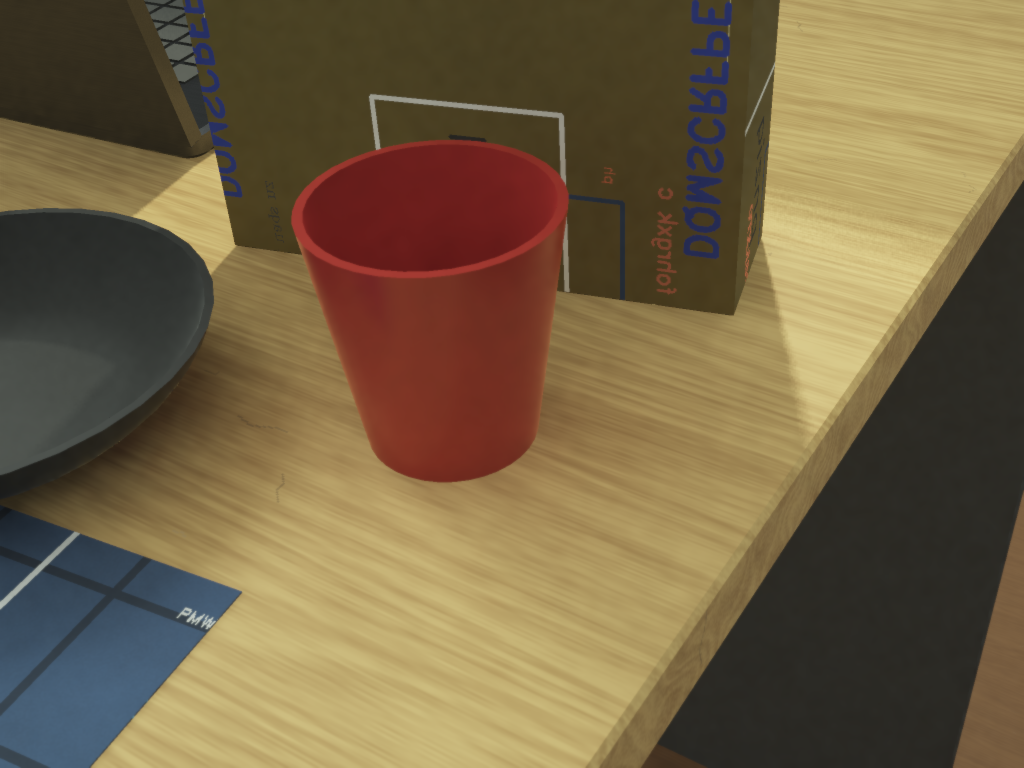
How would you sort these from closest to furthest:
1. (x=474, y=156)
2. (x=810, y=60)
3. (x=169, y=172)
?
1. (x=474, y=156)
2. (x=169, y=172)
3. (x=810, y=60)

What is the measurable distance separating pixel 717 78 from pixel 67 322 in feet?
0.780

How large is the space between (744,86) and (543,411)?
0.118 meters

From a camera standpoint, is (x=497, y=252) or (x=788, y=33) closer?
(x=497, y=252)

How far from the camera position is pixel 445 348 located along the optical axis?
1.117 feet

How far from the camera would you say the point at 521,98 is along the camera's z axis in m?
0.416

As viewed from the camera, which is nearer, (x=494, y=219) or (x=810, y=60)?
(x=494, y=219)

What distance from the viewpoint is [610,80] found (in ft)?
1.319

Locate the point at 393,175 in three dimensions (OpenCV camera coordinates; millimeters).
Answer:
(-36, -63, 383)

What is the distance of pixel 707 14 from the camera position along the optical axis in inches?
14.92

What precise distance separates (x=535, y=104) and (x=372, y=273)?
4.67 inches

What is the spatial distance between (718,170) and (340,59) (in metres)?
0.133

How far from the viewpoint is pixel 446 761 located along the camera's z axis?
301mm

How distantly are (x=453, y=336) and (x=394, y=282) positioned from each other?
0.93 inches

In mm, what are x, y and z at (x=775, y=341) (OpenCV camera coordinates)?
(88, -14, 427)

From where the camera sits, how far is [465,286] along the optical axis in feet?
1.071

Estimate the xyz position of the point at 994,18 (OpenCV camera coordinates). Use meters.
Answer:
(0.240, -0.182, 0.634)

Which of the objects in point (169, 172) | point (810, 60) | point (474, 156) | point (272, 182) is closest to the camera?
point (474, 156)

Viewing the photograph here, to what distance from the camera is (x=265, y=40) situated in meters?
0.435

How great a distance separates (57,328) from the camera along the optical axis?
0.447m

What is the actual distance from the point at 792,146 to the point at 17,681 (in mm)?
369

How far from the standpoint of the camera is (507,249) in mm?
389

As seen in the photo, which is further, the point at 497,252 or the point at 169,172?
the point at 169,172
